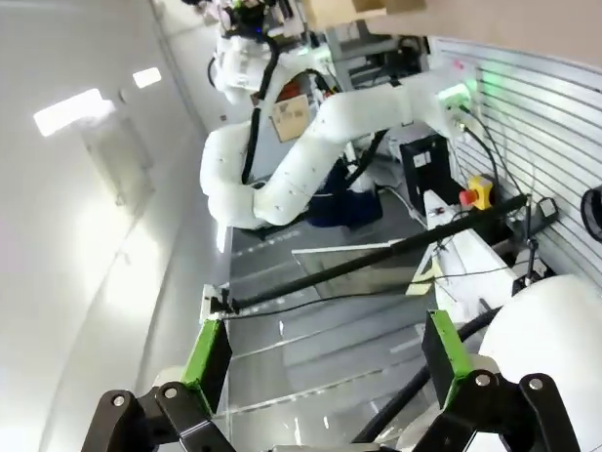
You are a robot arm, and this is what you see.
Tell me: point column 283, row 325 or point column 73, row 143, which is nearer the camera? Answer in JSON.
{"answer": "point column 73, row 143"}

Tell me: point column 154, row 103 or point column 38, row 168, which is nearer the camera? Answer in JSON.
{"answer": "point column 38, row 168"}

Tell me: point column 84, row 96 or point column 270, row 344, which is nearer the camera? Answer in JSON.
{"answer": "point column 84, row 96"}

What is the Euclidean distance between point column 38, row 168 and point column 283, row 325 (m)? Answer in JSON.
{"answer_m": 2.94}

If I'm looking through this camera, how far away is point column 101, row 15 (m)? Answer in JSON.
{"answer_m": 2.94}

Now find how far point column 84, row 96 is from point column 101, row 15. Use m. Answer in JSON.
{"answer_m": 1.41}

